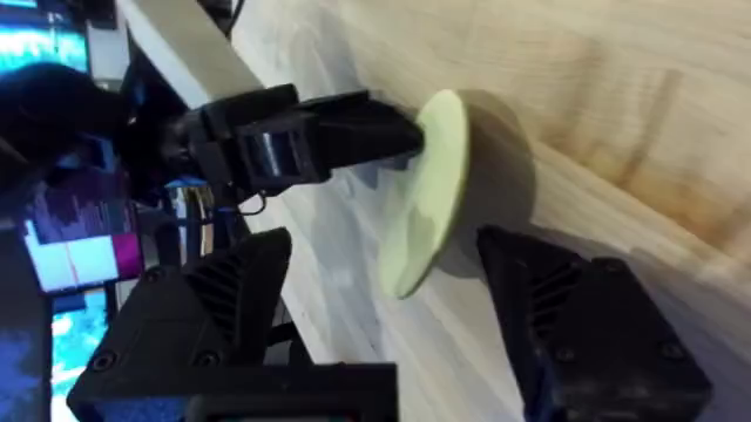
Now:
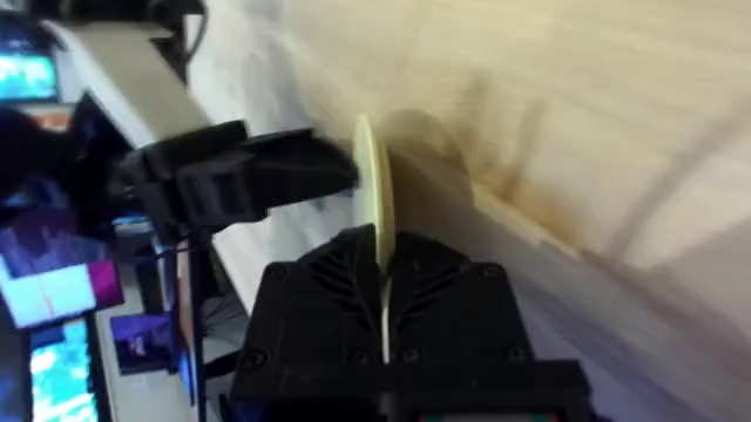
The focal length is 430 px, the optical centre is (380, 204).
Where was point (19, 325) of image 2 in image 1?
[44, 290]
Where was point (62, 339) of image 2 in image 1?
[83, 307]
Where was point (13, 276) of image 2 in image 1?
[42, 242]
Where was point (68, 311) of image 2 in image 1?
[92, 279]
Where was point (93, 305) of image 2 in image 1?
[115, 275]
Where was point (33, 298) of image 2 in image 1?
[59, 265]
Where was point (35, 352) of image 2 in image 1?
[55, 317]
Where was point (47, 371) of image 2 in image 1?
[62, 336]
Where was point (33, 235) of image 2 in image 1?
[63, 203]
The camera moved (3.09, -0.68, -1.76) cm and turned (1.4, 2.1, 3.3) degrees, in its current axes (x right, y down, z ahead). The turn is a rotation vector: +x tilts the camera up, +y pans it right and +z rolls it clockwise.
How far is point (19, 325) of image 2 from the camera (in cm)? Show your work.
In image 1: (44, 290)
Lens distortion: small
With the camera's turn undone = (44, 290) rotated by (-1.4, -2.1, -3.3) degrees = (22, 324)
Disparity in x = 22 - 19 = 3 px, too small to triangulate
Depth ≈ 163.7 cm
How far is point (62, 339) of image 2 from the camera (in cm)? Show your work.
In image 1: (83, 307)
Lens distortion: small
With the camera's turn undone = (83, 307) rotated by (-1.4, -2.1, -3.3) degrees = (64, 339)
Disparity in x = 64 - 62 = 2 px, too small to triangulate
Depth ≈ 259.6 cm
